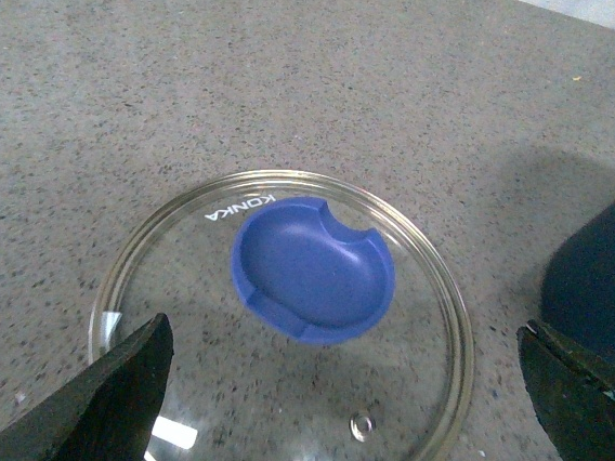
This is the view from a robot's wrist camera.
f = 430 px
Can you estimate how far pixel column 377, row 279 is from pixel column 198, row 236? Use inches. A rough figure will do. Write numbers in words. four inches
When you look at this photo, can you tell me which of the two, pixel column 12, row 259 or pixel column 18, row 404, is positioned farther away from the camera that took it? pixel column 12, row 259
Judging from the image, how far is pixel column 106, row 266 from pixel column 68, row 303? Use inches. A rough figure will do. Write numbers in words. one inch
Estimate depth: pixel column 106, row 266. Use inches. A rough figure will do. Write numbers in words. eight inches
For the log: distance between pixel column 18, row 404 and pixel column 381, row 311? Use inches. A rough figure will do. Write numbers in words. five inches
Tell me if pixel column 381, row 311 is farther away than pixel column 198, row 236. Reply YES or NO. NO
How far into the scene is pixel column 68, row 303, counting from the camera? Use inches. A rough figure will do. Write numbers in words. seven inches
